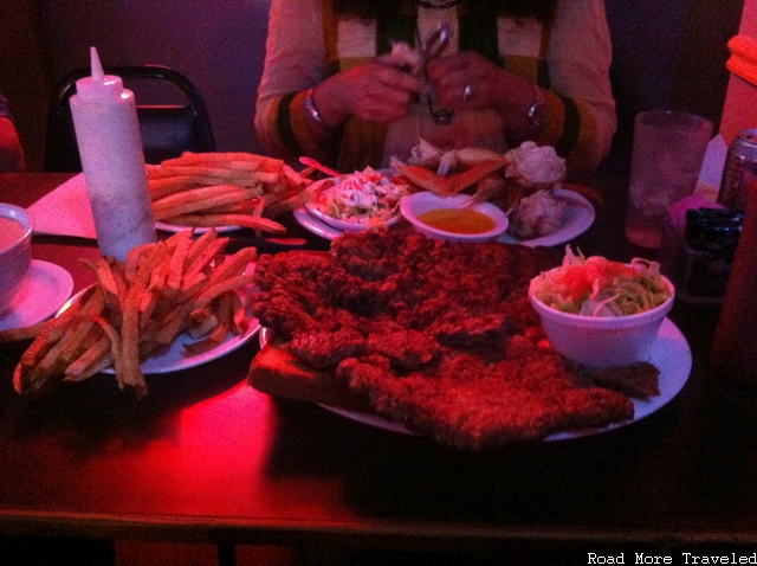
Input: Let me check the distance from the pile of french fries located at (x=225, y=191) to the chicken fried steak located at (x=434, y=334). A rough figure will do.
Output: 39 centimetres
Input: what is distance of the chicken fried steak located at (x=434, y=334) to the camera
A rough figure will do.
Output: 74 centimetres
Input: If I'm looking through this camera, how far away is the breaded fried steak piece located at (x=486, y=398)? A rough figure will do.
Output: 66 centimetres
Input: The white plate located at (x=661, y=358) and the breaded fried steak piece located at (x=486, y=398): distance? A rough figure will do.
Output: 17 centimetres
